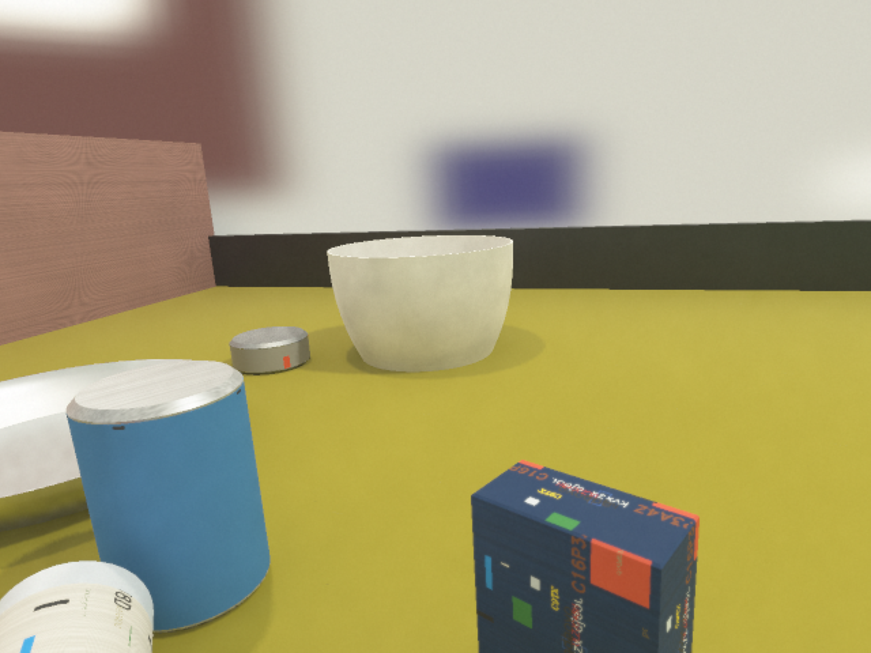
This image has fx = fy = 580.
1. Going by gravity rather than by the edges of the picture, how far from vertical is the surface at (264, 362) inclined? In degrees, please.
approximately 0 degrees
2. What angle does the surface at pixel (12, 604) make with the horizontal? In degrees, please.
approximately 26 degrees
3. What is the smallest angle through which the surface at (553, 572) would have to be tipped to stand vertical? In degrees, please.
approximately 0 degrees
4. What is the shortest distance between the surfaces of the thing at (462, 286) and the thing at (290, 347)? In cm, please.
approximately 4.4 centimetres
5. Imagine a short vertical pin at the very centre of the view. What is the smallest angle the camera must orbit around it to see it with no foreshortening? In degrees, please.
approximately 14 degrees
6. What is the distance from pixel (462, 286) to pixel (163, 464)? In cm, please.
approximately 36.7 centimetres
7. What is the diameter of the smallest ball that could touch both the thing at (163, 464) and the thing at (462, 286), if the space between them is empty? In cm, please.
approximately 27.3 centimetres
